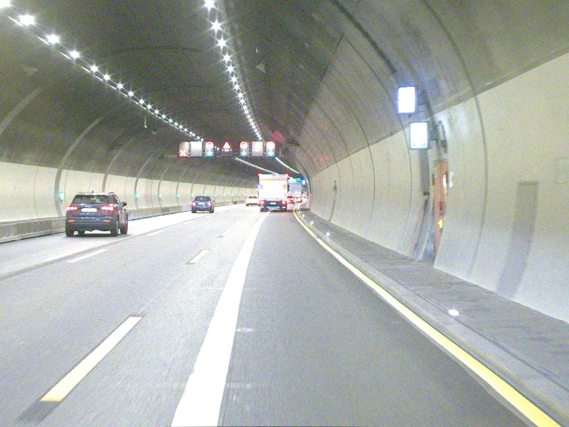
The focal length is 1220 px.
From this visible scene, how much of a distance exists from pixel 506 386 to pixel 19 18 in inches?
1333

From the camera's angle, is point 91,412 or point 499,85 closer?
point 91,412

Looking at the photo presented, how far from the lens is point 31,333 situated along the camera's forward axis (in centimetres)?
1236

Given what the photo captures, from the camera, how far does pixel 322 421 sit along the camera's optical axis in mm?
8228

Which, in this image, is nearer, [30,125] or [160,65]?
[30,125]

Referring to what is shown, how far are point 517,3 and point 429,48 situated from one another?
7380mm

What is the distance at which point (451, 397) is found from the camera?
941 cm

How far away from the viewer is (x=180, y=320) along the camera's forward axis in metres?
14.4

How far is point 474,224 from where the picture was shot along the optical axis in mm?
21332

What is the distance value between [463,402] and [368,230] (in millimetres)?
34322

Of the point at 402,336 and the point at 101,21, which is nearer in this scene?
the point at 402,336

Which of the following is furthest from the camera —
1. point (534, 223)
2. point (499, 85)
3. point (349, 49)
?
point (349, 49)

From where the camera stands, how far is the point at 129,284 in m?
19.3

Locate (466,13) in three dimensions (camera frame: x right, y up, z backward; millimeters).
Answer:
(2681, 2923, -17965)

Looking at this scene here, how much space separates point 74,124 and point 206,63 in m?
10.0

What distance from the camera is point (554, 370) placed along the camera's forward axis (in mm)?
10426

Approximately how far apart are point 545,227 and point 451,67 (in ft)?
20.4

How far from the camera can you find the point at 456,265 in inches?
871

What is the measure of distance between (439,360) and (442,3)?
9011 mm

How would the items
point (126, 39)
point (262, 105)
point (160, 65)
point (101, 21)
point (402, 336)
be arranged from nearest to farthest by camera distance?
point (402, 336), point (101, 21), point (126, 39), point (160, 65), point (262, 105)

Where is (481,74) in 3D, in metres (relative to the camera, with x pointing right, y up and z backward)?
(3.12, 2.19, -19.31)

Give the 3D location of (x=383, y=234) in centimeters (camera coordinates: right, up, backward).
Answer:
(303, -65, -3751)

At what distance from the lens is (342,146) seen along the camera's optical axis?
193 ft
